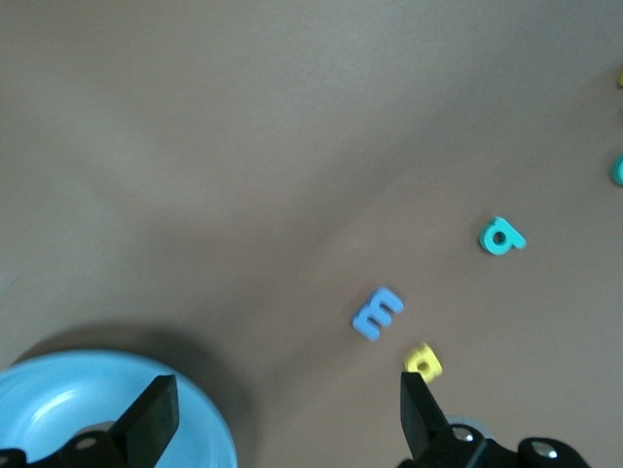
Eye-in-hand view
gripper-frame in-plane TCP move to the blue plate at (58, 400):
Left: 17.0 cm, down: 6.0 cm
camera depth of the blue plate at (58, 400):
26.3 cm
